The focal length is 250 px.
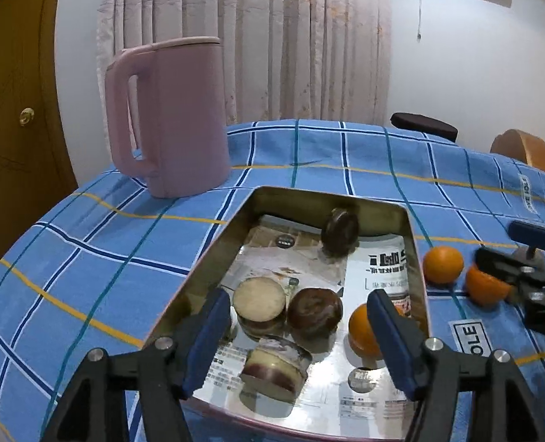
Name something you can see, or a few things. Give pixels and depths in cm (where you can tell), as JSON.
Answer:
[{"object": "tall pink jug", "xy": [171, 117], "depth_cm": 28.0}, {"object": "pink metal tin", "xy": [409, 242], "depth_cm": 18.3}, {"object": "dark round fruit", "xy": [315, 312], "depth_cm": 14.4}, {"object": "dark grey pointed fruit", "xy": [531, 259]}]

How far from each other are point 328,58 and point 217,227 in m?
1.598

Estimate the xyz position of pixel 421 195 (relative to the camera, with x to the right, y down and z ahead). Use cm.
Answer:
(21.4, -3.8, 31.8)

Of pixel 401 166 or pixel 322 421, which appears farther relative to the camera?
pixel 401 166

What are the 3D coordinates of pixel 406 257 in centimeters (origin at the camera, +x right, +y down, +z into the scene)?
(11.2, 3.1, 19.1)

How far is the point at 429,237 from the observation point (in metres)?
0.239

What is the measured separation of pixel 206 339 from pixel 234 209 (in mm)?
223

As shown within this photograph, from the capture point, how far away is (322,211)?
0.245 metres

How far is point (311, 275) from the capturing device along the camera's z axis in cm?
20.8

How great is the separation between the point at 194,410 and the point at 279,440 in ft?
0.169

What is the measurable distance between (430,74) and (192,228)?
265.9cm

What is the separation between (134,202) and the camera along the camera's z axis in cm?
32.2

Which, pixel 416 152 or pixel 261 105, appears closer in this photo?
pixel 416 152

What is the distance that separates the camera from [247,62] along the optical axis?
1045mm

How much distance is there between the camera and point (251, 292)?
0.156 metres

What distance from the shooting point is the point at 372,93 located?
6.415 feet

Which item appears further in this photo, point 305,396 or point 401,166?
point 401,166

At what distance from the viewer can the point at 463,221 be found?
0.859 feet
